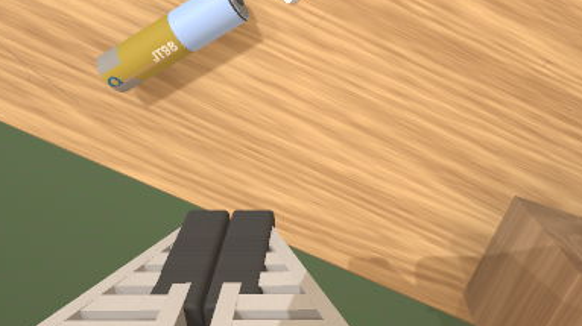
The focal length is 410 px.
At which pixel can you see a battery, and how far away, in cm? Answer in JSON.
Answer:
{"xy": [173, 37], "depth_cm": 16.5}

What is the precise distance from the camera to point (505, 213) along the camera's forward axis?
0.639 ft

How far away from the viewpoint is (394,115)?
0.603ft

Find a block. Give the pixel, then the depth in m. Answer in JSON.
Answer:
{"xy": [581, 311], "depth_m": 0.143}

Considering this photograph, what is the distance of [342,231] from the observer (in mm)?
210

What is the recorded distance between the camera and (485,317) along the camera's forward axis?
18.7 centimetres

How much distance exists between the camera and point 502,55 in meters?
0.167

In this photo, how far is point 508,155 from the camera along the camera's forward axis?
0.184 metres

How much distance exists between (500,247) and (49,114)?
0.223 metres

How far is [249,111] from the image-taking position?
0.192 meters

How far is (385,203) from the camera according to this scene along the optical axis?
201 mm

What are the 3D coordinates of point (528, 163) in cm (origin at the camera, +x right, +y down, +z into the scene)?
(11.1, 0.0, 18.4)

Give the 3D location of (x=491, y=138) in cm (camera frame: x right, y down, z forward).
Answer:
(9.2, -1.1, 18.2)
